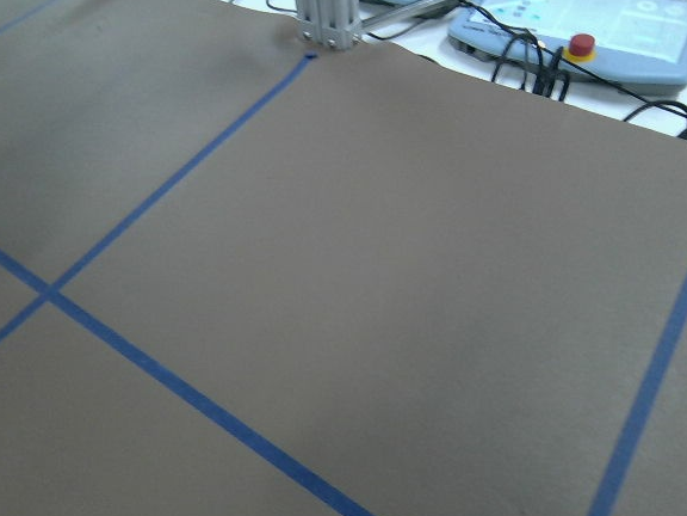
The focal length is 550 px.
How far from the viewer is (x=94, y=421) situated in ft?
1.153

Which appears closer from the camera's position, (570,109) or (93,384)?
(93,384)

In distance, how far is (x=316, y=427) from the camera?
339 mm

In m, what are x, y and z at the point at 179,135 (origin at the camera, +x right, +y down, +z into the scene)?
(-0.157, -0.117, 0.527)

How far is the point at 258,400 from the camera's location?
0.353 metres

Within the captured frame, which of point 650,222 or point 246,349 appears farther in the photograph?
point 650,222

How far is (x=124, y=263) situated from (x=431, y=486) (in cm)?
28.2

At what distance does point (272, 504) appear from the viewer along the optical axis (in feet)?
1.027

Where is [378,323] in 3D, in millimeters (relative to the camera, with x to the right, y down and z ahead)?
(24, 45, 382)

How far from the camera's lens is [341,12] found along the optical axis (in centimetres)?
55.3

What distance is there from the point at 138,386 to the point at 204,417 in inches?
2.10

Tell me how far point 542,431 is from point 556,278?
115 mm

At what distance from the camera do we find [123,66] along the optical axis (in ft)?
1.997

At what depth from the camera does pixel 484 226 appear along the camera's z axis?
42.9 cm

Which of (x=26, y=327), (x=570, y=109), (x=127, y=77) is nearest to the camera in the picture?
(x=26, y=327)

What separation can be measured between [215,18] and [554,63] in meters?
0.400

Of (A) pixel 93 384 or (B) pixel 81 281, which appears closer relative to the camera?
(A) pixel 93 384

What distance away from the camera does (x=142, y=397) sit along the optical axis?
1.181 ft

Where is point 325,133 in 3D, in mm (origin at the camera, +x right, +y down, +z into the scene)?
(-17, -116, 512)

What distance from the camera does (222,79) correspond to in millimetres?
577

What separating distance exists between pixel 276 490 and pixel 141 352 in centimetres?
13.8

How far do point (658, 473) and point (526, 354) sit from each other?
3.78 inches

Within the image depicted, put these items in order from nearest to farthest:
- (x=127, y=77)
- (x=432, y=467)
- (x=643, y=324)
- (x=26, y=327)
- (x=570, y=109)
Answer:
(x=432, y=467) < (x=643, y=324) < (x=26, y=327) < (x=570, y=109) < (x=127, y=77)
